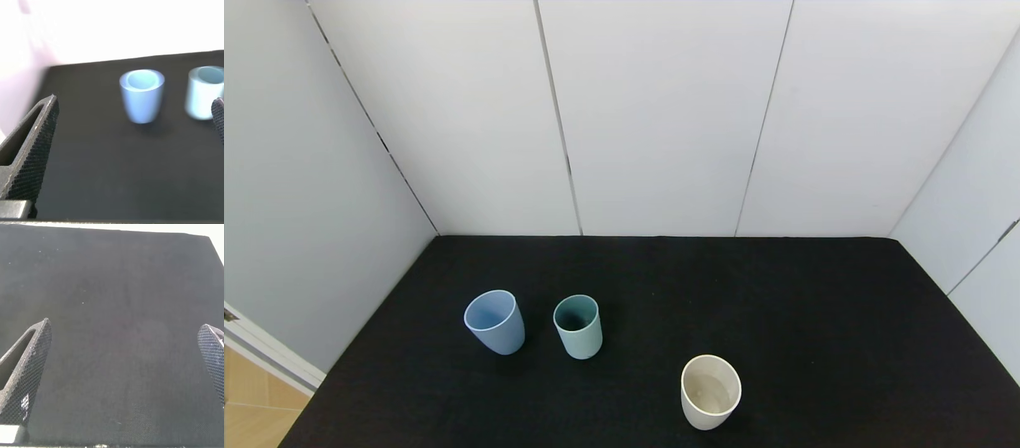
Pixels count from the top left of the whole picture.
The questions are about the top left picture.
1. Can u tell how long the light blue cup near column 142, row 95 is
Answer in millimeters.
119
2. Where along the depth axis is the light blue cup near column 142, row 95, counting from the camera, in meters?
0.400
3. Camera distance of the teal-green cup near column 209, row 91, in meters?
0.396
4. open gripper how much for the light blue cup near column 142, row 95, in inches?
3.2
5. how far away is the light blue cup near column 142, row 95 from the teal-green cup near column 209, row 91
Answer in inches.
5.1
